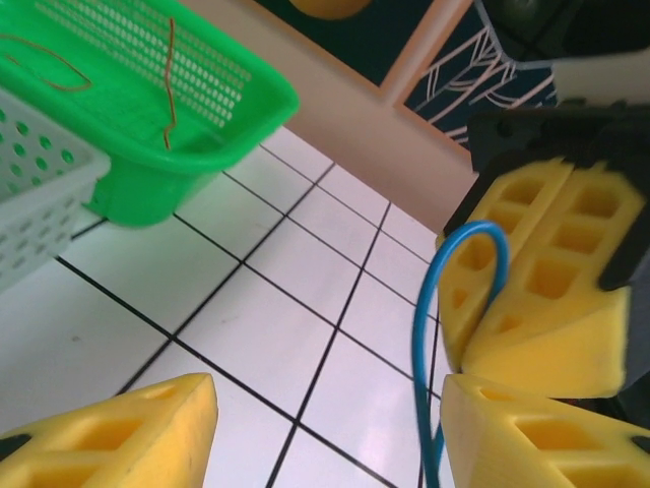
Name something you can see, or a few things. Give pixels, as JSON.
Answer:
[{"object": "blue cable", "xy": [418, 336]}]

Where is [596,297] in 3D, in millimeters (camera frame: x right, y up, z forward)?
(60, -11, 88)

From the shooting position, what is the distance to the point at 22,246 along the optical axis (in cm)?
21.5

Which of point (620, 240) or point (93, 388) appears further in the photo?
point (93, 388)

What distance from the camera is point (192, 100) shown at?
17.57 inches

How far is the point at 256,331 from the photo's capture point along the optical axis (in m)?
0.303

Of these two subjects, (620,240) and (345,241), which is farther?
(345,241)

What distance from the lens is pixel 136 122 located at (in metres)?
0.404

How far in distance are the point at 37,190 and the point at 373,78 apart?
49.2 centimetres

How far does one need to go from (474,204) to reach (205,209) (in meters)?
0.292

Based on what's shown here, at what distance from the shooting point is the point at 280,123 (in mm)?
359

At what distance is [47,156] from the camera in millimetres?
237

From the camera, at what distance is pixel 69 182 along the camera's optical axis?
20.6cm

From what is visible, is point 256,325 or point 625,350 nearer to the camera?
point 625,350

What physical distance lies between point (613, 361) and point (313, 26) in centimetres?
59.5

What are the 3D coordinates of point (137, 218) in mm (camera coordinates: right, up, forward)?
(-136, 21, 294)

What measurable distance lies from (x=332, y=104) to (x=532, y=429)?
597 millimetres

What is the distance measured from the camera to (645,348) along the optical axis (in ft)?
0.319
